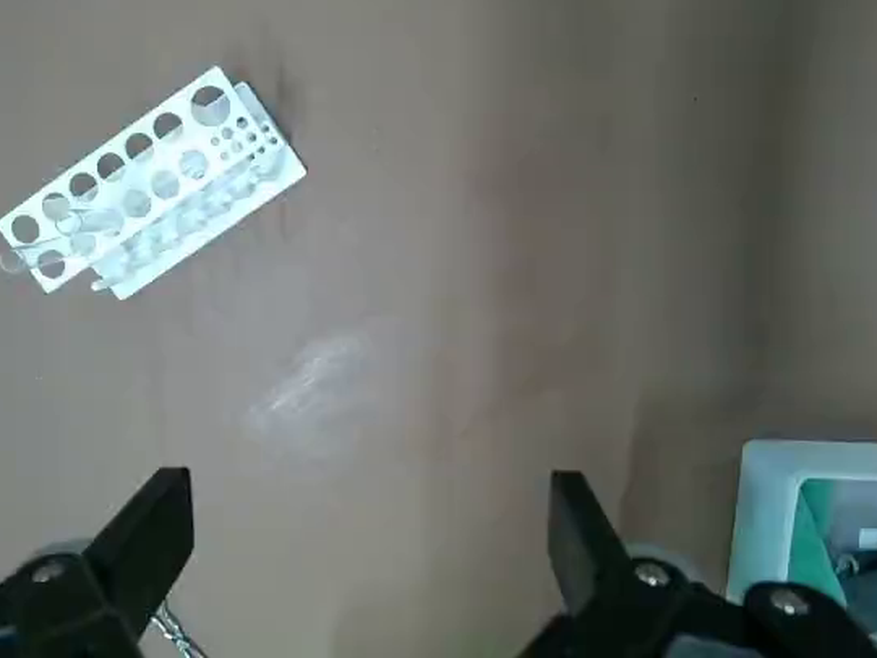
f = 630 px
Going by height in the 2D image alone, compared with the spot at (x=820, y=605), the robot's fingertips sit higher.
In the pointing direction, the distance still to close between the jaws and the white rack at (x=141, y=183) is 34.5 centimeters.
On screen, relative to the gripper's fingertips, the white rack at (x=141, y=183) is higher.
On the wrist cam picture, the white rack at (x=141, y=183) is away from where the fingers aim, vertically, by 8.1 centimeters up.
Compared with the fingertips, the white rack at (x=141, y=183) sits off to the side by 20.6 centimeters to the left.
